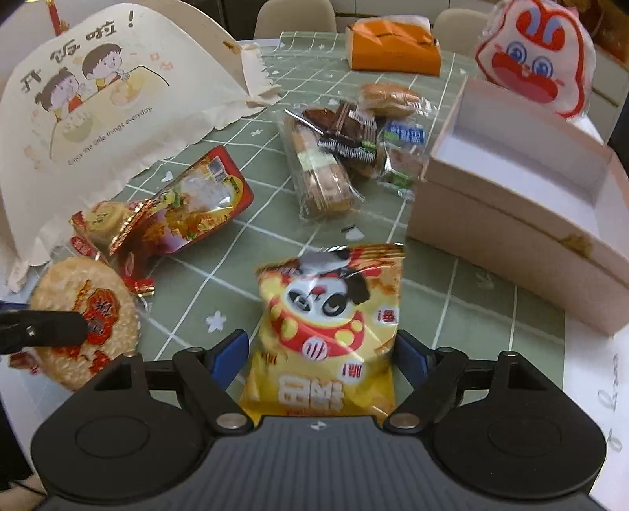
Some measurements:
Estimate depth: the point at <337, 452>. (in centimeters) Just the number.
4.8
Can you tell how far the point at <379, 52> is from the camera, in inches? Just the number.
14.4
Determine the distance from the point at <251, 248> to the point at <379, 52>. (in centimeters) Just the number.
38.7
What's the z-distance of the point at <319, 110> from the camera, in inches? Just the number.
10.1
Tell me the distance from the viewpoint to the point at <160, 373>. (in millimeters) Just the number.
77
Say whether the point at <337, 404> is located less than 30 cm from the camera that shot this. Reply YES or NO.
YES
